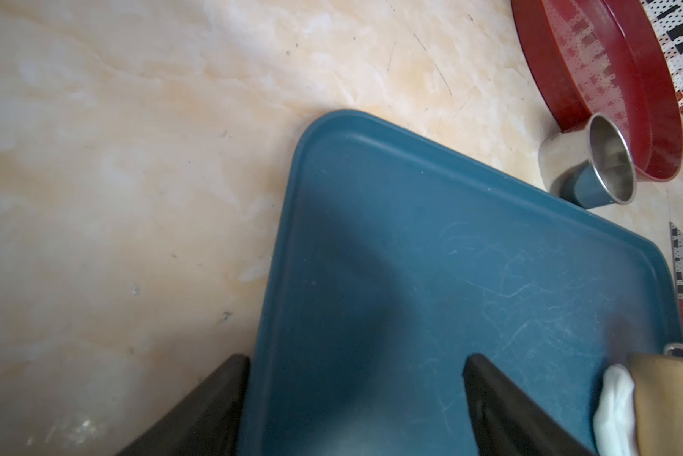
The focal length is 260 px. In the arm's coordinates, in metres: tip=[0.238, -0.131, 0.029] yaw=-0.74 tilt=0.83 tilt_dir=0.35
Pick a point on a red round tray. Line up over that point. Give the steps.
Red round tray: pixel (597, 72)
Where the gripper would land: (338, 360)
Error right in the image ≈ 0.326 m
Error up in the image ≈ 0.265 m
Image right, in the arm's axes = (cos(yaw), sin(yaw)) = (cos(-0.74), sin(-0.74)) = (0.738, -0.674)
Image up, in the arm's axes = (-sin(yaw), cos(yaw)) = (0.674, 0.738)
Move = error right × image right + error up × image up = 0.326 × (0.738, -0.674) + 0.265 × (0.674, 0.738) = (0.419, -0.024) m
Target = tip + move = (0.238, -0.131) + (0.419, -0.024) = (0.657, -0.155) m
Length of the move = √(0.419² + (-0.024)²) = 0.420 m
Already lined up (within 0.02 m)? 0.420 ≥ 0.02, so no
